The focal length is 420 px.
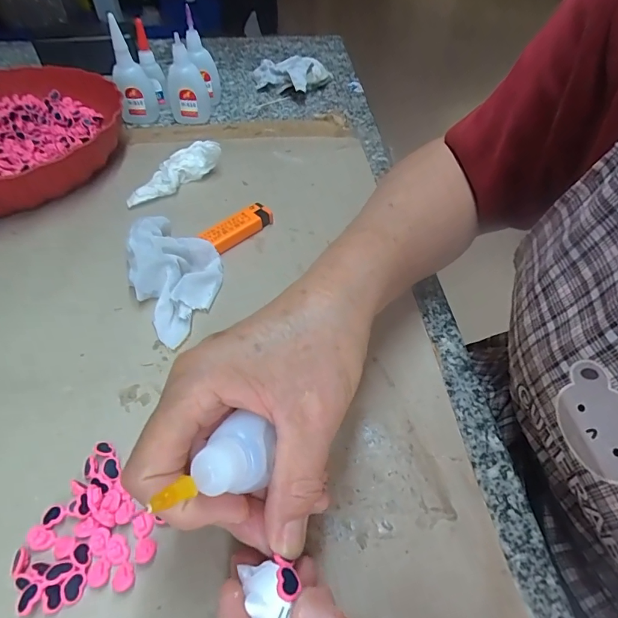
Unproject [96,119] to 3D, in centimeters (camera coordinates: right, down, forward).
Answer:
(-23.4, -20.9, 46.3)

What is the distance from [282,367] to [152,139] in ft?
1.324

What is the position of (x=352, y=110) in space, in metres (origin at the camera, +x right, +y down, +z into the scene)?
(0.055, -0.249, 0.530)

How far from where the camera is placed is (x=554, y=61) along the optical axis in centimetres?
22.1

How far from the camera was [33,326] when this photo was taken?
0.300m

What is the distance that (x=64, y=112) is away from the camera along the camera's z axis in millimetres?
470

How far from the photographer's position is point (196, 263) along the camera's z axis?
1.041 feet

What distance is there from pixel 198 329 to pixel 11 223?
21.5cm

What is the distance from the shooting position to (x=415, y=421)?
9.65 inches

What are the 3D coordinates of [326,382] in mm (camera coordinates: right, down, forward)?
(7, 29, 166)

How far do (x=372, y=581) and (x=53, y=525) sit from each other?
155 millimetres

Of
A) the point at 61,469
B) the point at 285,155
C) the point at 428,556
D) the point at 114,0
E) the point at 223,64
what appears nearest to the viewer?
the point at 428,556

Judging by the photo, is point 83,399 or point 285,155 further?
point 285,155

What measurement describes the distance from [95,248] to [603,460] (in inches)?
14.19

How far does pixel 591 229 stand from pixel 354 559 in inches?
7.42

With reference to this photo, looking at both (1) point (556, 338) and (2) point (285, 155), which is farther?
(2) point (285, 155)

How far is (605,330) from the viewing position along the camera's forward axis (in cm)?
17.9

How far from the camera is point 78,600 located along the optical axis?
18.4cm

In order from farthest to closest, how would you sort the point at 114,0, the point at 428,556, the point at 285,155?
the point at 114,0 > the point at 285,155 > the point at 428,556

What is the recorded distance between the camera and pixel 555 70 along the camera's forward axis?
0.220 m

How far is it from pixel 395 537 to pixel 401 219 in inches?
6.74

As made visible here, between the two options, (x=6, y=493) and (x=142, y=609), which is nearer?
(x=142, y=609)

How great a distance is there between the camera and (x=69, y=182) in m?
0.374
